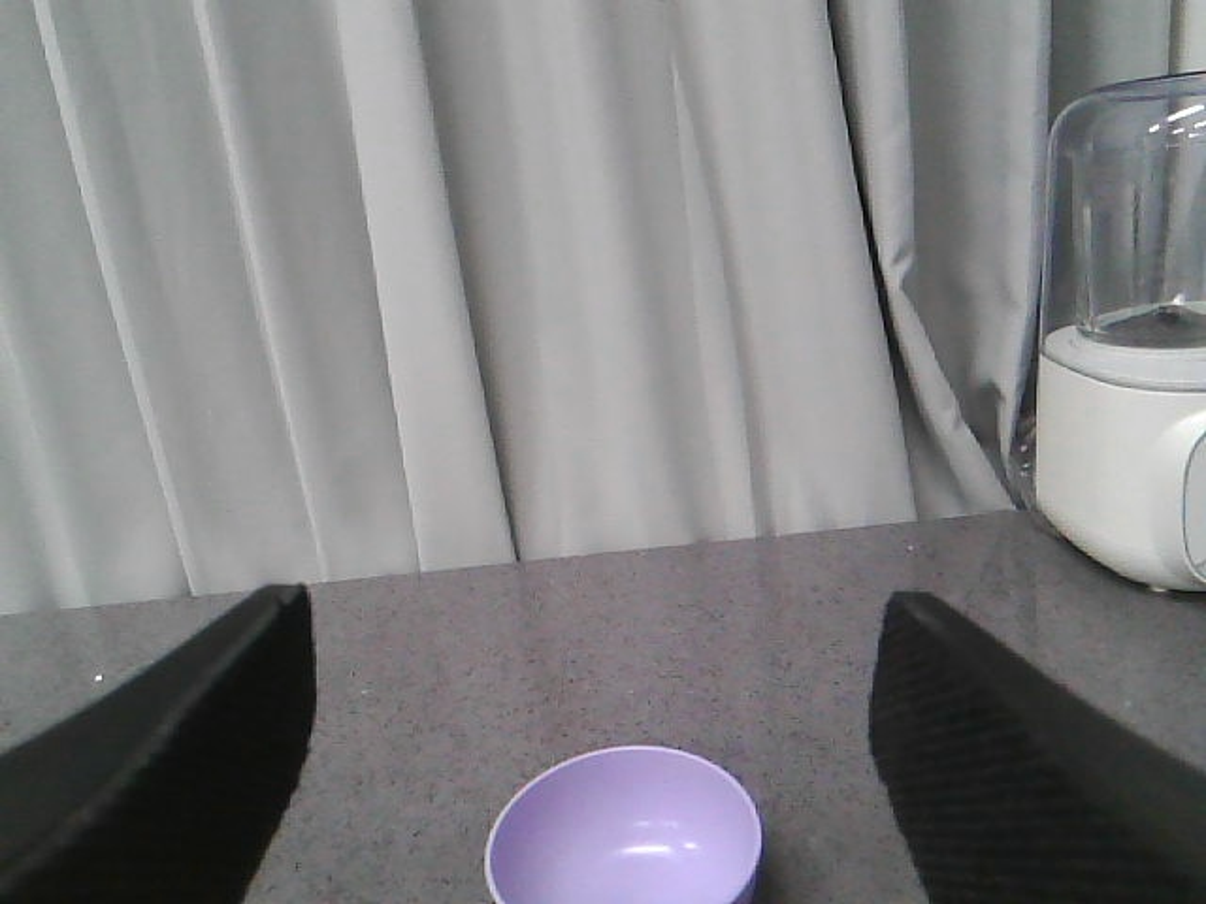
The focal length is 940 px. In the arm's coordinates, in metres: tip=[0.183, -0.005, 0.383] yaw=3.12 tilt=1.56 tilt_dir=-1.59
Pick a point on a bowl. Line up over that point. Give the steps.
Bowl: at (622, 823)
Spot straight below the gripper: below the picture
Offset right in the picture: about -0.017 m
Offset up in the picture: about 0.292 m
Picture right, in the arm's axes = (cos(yaw), sin(yaw)) = (cos(3.12), sin(3.12)) = (-1.000, 0.022)
Picture up, in the arm's axes = (-sin(yaw), cos(yaw)) = (-0.022, -1.000)
Move = offset right * picture right + offset up * picture up = -0.017 * (-1.000, 0.022) + 0.292 * (-0.022, -1.000) = (0.011, -0.292) m
New position = tip + move = (0.183, -0.005) + (0.011, -0.292) = (0.194, -0.297) m
Distance to move = sqrt(0.011^2 + (-0.292)^2) = 0.292 m
Lined up before moving (within 0.02 m)? 0.292 >= 0.02, so no
